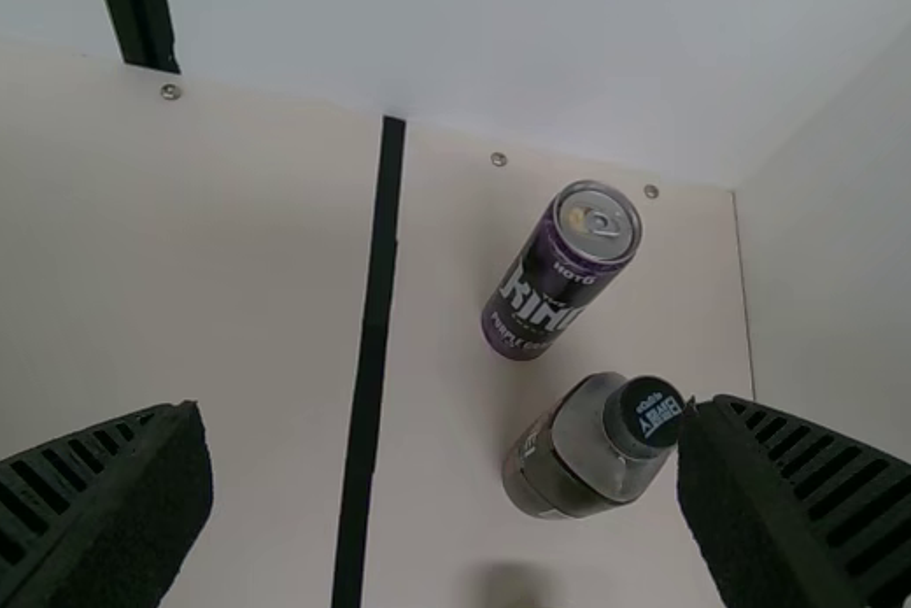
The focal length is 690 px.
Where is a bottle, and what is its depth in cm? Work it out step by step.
Pixel: (563, 463)
Edges: (556, 404), (641, 495)
Apparent size = √((641 − 556)² + (495 − 404)²) = 125 px
Physical size ≈ 6.7 cm
Distance from the camera = focal length × physical size ÷ apparent size = 690 × 6.7 ÷ 125 = 37.0 cm
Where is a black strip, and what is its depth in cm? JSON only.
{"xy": [361, 410], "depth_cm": 47.3}
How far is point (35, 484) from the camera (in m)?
0.087
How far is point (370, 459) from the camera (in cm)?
46.3
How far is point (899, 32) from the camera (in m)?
0.467
